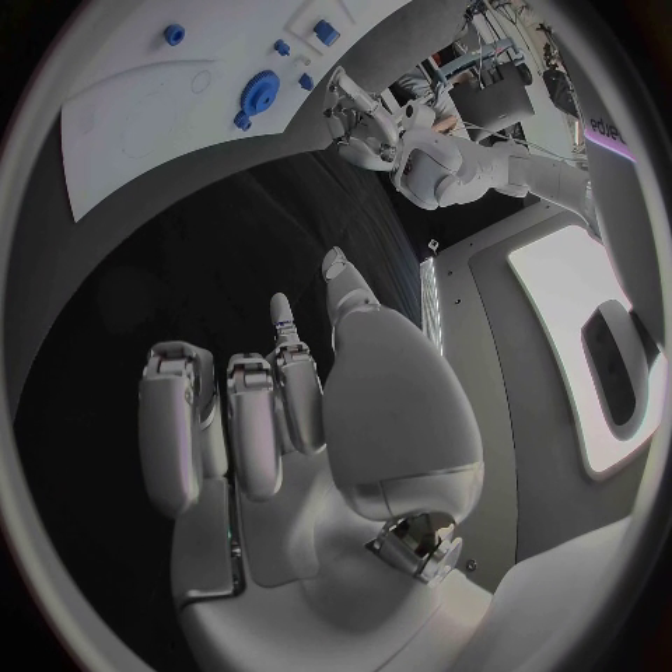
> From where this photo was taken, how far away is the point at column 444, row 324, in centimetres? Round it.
183 cm from the camera.
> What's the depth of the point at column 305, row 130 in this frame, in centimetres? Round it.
40 cm.
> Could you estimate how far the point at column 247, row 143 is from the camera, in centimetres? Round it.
Roughly 27 cm from the viewpoint.
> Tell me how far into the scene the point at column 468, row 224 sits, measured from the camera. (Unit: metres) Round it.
2.14 m from the camera.
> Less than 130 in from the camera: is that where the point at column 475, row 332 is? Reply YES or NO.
YES.
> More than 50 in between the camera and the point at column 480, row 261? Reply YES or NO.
YES.
